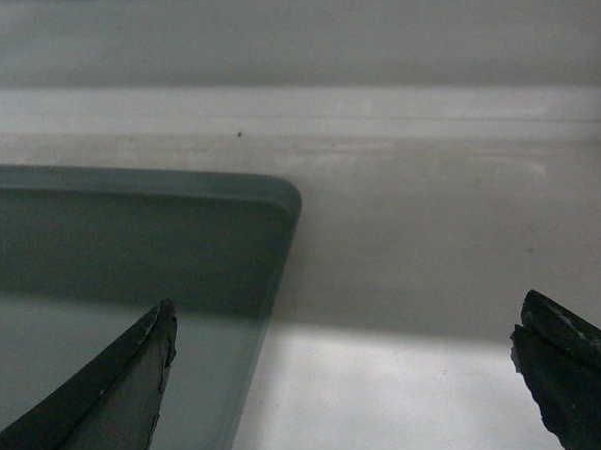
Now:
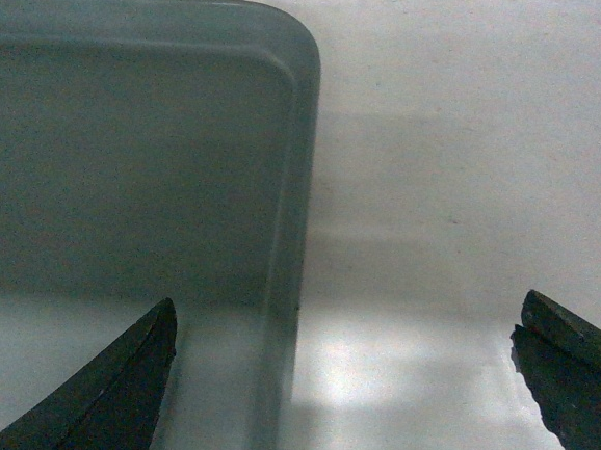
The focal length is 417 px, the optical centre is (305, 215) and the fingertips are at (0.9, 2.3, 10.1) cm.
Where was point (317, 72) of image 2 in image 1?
[300, 208]
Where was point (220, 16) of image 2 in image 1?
[252, 182]
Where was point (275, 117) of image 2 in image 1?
[276, 231]
